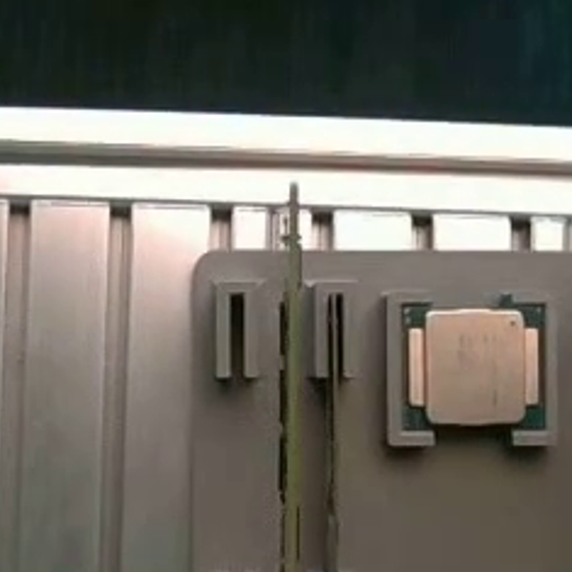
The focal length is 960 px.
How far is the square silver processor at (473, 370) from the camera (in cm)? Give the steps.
Physical size ~ 4.3 cm
Opposite edges: (473, 310), (473, 424)
Apparent size = 424 - 310 = 114 px
Distance = focal length * physical size / apparent size = 960 * 4.3 / 114 = 36.2 cm
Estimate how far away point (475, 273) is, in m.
0.375
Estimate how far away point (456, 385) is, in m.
0.357
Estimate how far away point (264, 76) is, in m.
1.248
